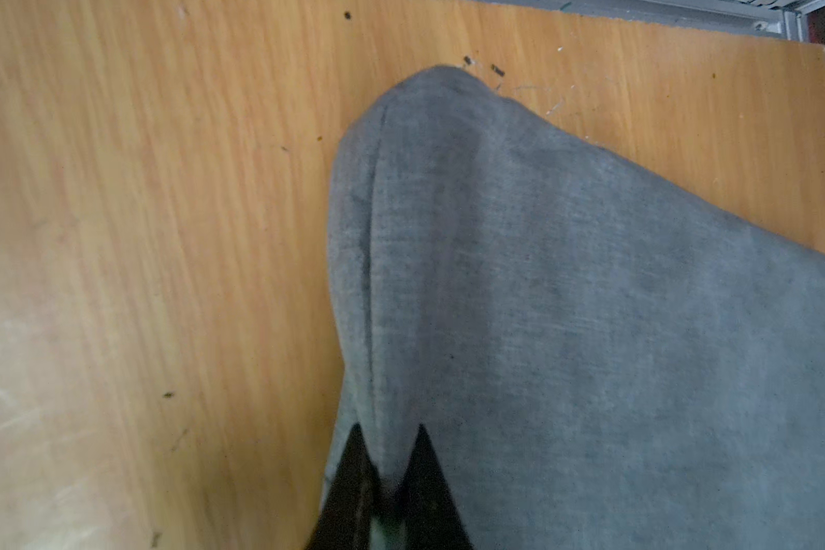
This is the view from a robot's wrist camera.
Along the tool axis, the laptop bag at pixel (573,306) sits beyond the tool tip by 4.1 cm.
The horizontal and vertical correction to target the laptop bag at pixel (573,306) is 7.2 cm to the right and 1.1 cm up.
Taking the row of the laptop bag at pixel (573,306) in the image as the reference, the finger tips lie below it.
